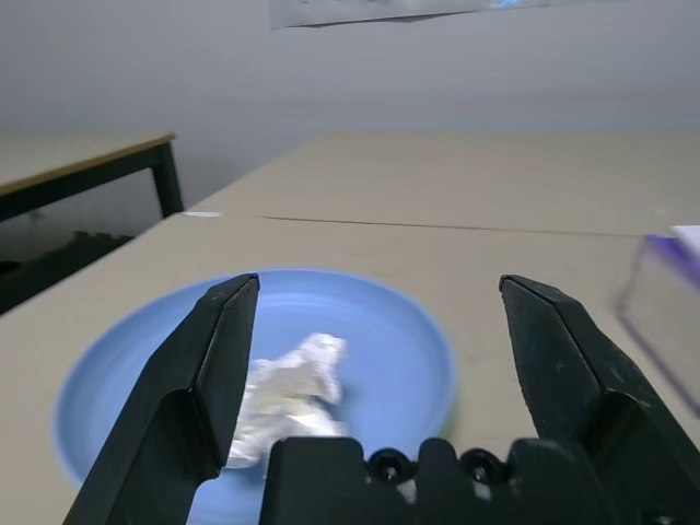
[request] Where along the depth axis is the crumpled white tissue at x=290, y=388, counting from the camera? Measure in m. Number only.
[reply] 0.173
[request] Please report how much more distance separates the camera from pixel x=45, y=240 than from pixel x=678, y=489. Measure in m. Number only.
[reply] 1.984
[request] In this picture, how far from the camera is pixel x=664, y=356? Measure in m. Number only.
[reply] 0.244
